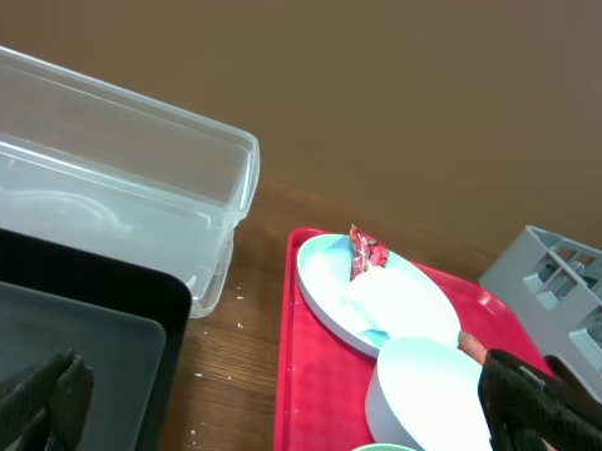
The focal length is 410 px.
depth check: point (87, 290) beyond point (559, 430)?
Yes
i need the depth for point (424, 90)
56.8 centimetres
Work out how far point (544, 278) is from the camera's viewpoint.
49.9 centimetres
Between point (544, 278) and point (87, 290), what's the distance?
49.7 centimetres
